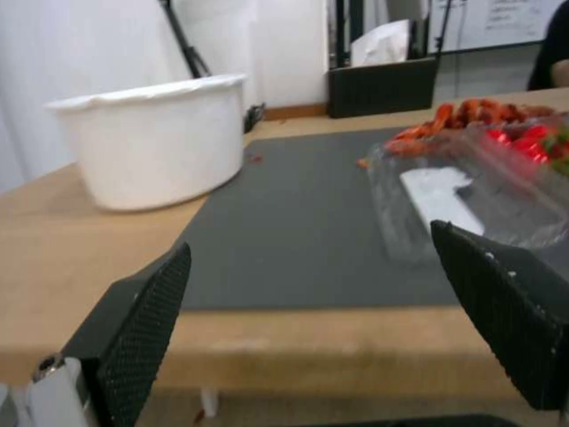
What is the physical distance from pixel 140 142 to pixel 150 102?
3.3cm

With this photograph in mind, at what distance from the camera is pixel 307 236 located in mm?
236

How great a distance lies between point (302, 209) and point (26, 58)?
0.905m

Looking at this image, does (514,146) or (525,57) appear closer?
(514,146)

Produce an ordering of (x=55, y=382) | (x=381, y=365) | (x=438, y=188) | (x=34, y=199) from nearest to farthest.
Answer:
(x=55, y=382)
(x=381, y=365)
(x=438, y=188)
(x=34, y=199)

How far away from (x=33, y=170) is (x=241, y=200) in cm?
88.8

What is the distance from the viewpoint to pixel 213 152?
0.327m

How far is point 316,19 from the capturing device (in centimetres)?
65.8

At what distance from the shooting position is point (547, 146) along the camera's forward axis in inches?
10.15

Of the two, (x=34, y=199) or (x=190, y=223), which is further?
(x=34, y=199)

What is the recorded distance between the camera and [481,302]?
0.090 m

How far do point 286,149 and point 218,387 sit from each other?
0.352 meters

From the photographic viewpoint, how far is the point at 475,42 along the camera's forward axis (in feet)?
7.517

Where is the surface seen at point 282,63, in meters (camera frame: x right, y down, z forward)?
(-0.005, -0.269, 0.697)

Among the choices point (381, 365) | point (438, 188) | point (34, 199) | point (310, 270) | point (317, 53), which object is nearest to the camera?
point (381, 365)

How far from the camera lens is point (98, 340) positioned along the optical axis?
0.073 meters

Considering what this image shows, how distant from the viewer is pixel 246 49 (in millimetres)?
722

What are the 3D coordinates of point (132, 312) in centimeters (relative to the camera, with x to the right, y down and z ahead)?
(-4.3, 2.1, 8.1)

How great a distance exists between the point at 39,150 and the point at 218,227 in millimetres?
879

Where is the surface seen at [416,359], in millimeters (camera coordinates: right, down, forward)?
(63, 53, 138)

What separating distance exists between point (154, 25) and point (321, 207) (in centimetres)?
66.7

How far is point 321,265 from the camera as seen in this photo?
0.662 feet

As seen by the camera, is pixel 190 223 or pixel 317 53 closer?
pixel 190 223
